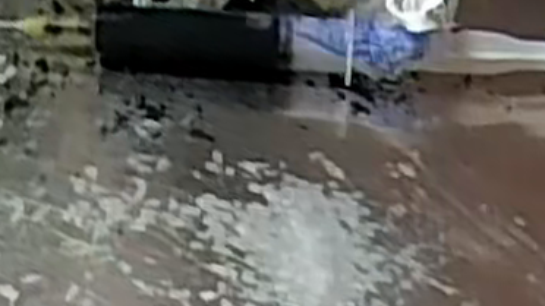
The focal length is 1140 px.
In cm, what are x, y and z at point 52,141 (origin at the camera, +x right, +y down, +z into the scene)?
(-6.4, -0.3, 33.6)

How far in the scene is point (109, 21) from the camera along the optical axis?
1.187 ft

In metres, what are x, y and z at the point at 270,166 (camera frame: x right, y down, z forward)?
(-0.001, 0.004, 0.331)

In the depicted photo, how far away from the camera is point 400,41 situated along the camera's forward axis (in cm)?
35.0

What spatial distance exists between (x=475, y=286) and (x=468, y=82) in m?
0.084

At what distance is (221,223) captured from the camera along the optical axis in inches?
12.37

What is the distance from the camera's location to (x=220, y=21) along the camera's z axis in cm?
35.8

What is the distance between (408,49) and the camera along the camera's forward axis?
351mm

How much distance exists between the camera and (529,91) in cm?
36.4

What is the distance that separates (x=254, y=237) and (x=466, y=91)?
95 mm

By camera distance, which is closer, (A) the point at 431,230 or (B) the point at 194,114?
(A) the point at 431,230

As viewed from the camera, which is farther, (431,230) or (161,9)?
(161,9)

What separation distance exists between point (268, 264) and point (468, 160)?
73mm

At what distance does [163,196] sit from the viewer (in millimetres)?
321

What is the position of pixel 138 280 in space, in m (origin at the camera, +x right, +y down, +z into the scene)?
(-0.035, 0.033, 0.299)

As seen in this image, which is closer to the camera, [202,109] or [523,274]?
[523,274]

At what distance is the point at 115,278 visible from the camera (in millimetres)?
299

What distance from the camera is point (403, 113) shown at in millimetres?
357

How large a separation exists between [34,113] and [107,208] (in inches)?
1.82

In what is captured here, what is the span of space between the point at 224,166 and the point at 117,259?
46 millimetres

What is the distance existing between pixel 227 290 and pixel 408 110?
0.314ft
